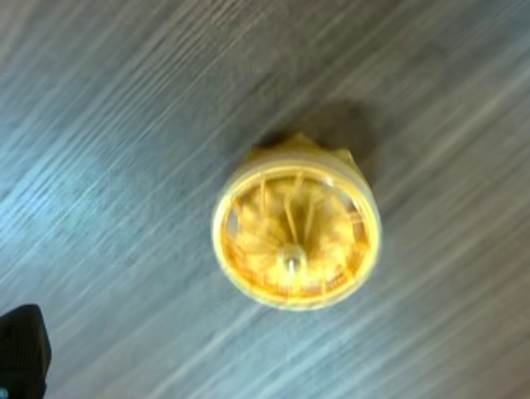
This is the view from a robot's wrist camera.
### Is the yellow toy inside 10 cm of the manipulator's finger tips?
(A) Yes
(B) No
(A) Yes

